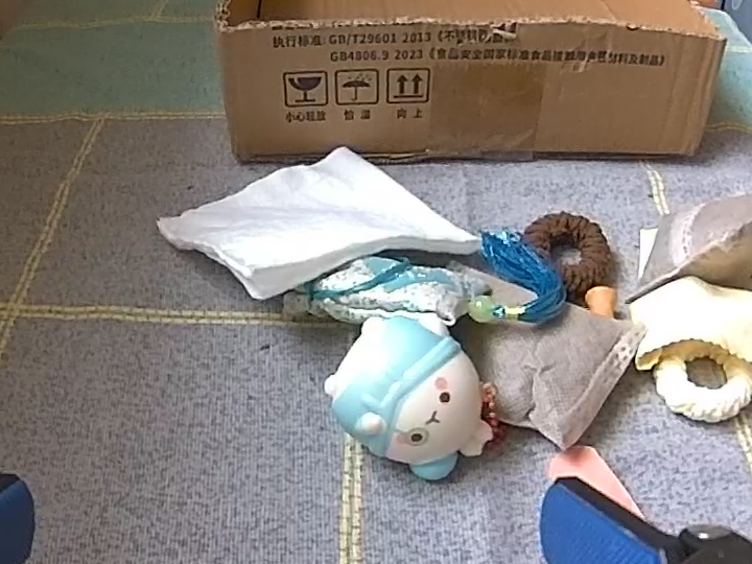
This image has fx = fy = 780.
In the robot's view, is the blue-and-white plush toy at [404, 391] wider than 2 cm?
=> yes
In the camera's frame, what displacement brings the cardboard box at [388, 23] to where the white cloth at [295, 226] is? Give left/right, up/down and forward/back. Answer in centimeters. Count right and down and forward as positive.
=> -4.2, +9.3, -1.7
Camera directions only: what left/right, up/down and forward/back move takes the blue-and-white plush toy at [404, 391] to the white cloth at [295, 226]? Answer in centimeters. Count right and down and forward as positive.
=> -3.3, -5.8, +7.8
